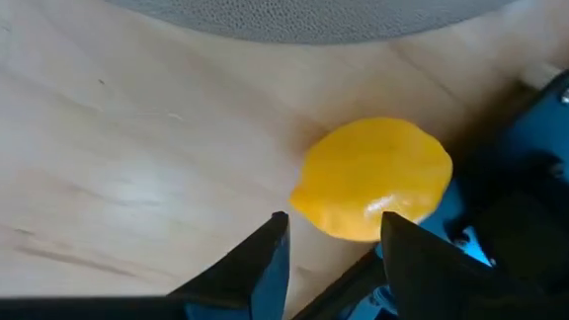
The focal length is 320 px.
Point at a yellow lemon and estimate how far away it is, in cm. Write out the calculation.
Position in the image: (374, 177)
Endpoints: (305, 156), (437, 203)
Span in the image = sqrt((437 - 305)^2 + (203 - 156)^2) = 140 px
Real span: about 6.1 cm
Distance = focal length * real span / span in the image = 320 * 6.1 / 140 = 13.9 cm
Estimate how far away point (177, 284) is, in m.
0.21
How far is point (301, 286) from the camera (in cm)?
22.4
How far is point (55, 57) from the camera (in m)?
0.12
